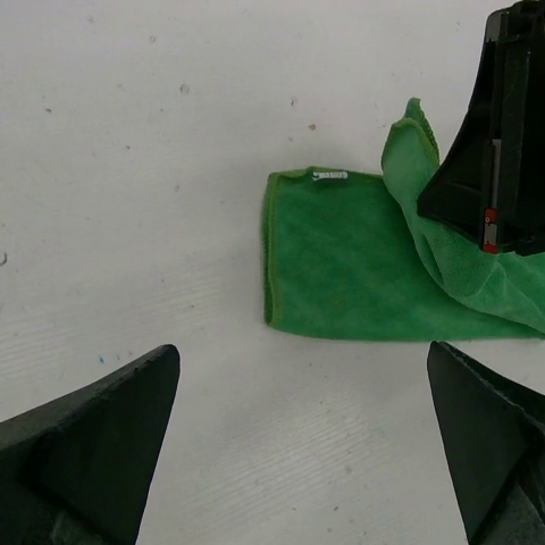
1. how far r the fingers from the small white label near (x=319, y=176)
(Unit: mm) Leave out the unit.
245
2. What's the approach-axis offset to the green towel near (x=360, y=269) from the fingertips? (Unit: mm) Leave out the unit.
169
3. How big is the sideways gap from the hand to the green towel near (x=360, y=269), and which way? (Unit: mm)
right: 36
